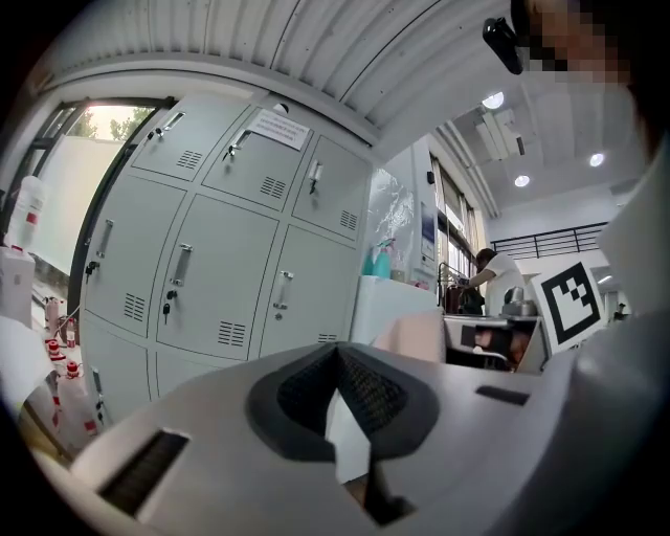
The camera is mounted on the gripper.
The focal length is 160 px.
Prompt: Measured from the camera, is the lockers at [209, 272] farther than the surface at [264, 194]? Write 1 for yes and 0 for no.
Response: 0

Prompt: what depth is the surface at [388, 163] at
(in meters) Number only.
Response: 1.560

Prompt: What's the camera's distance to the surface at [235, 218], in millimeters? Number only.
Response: 390

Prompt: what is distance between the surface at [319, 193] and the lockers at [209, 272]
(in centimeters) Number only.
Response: 43.8

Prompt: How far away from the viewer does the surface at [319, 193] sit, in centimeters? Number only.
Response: 54.0

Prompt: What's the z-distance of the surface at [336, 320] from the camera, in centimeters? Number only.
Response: 52.1

